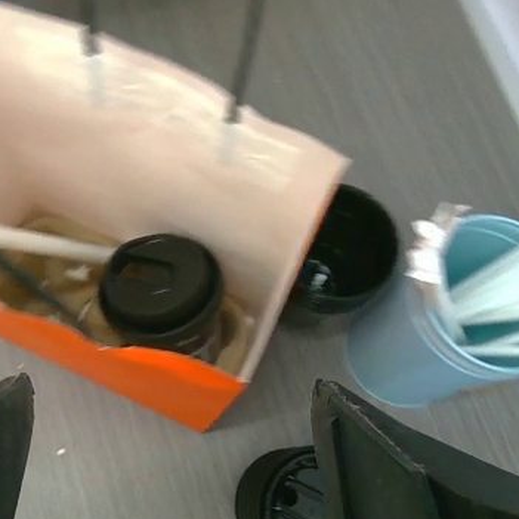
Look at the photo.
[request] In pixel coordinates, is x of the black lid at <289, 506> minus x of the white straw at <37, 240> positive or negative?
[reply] positive
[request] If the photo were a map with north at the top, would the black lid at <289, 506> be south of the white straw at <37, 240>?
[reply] yes
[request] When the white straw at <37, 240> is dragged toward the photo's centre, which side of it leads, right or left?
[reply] right
